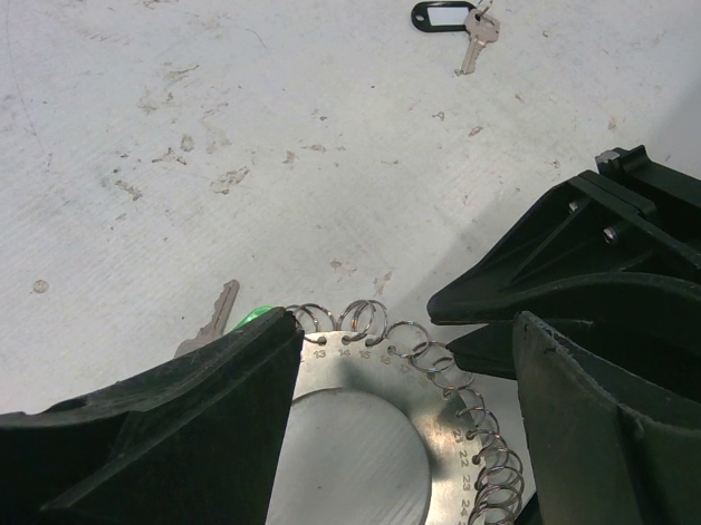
- Which way is the silver key at (482, 26), left or right of the gripper jaws? Answer in JSON.
- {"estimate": "right"}
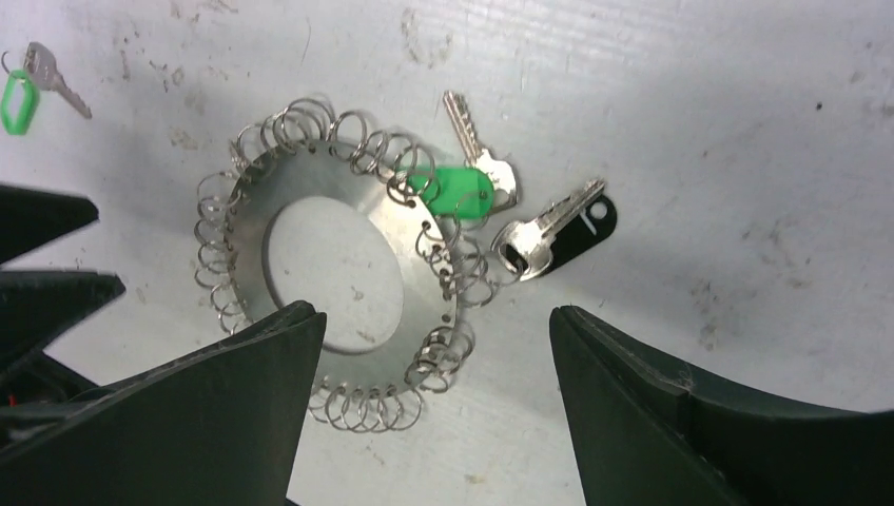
- Which way is the green key at (467, 187), left or right of the gripper jaws? Answer in JSON.
- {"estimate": "right"}
